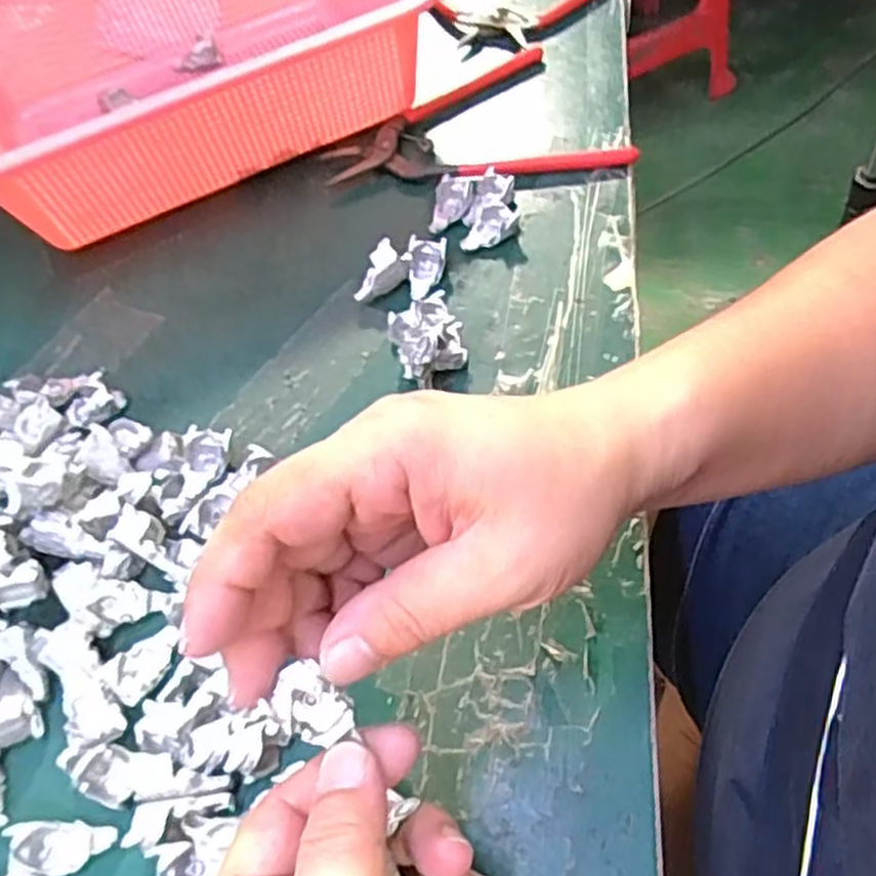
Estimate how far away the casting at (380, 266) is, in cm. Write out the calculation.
Opposite edges: (388, 238), (364, 303)
Physical span ~ 3.4 cm
Span in the image = sqrt((388 - 364)**2 + (303 - 238)**2) = 69 px
Focal length ~ 770 px
Distance from the camera = focal length * physical span / span in the image = 770 * 3.4 / 69 = 37.9 cm
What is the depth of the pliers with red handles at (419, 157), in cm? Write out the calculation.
Opposite edges: (332, 173), (639, 153)
Physical span ~ 17.5 cm
Span in the image = sqrt((639 - 332)**2 + (173 - 153)**2) = 308 px
Distance from the camera = focal length * physical span / span in the image = 770 * 17.5 / 308 = 43.8 cm
